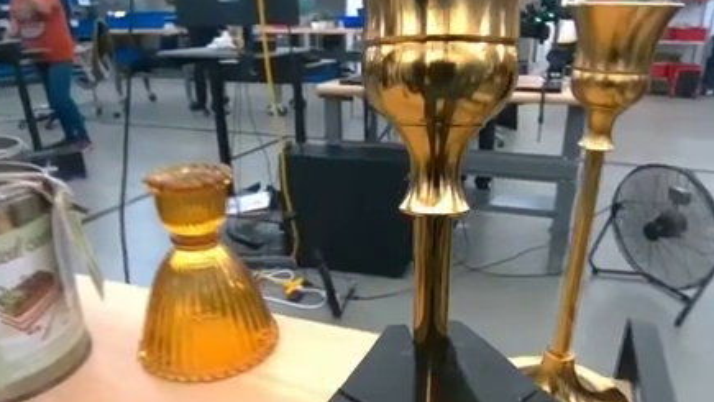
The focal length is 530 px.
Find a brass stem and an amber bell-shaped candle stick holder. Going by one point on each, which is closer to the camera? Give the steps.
Brass stem: at (558, 360), depth ≈ 21.8 cm
Amber bell-shaped candle stick holder: at (212, 332), depth ≈ 25.2 cm
Depths: 21.8 < 25.2
Closer to the camera: brass stem
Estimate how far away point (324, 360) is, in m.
0.263
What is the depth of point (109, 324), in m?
0.292
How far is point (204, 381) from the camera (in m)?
0.248
